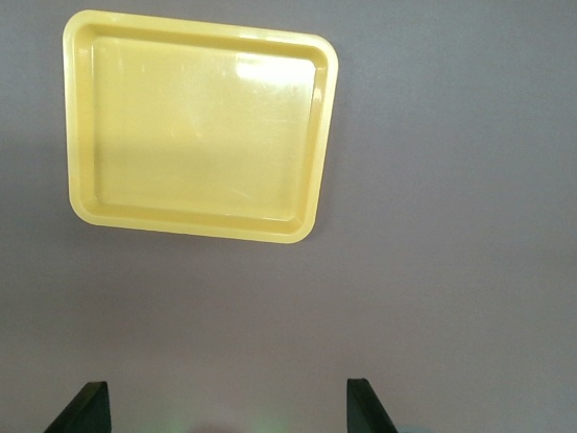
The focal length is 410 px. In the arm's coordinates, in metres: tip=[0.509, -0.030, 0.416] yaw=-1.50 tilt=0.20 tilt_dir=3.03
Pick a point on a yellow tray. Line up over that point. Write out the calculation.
Yellow tray: at (195, 229)
Where the gripper would land: (255, 189)
Error right in the image ≈ -0.082 m
Error up in the image ≈ -0.050 m
Image right, in the arm's axes = (cos(yaw), sin(yaw)) = (cos(-1.50), sin(-1.50)) = (0.071, -0.997)
Image up, in the arm's axes = (-sin(yaw), cos(yaw)) = (0.997, 0.071)
Move = error right · image right + error up · image up = -0.082 · (0.071, -0.997) + (-0.050) · (0.997, 0.071) = (-0.056, 0.078) m
Target = tip + move = (0.509, -0.030) + (-0.056, 0.078) = (0.453, 0.048) m
Distance to move = √((-0.056)² + 0.078²) = 0.096 m
Lined up already (within 0.02 m)? 0.096 ≥ 0.02, so no
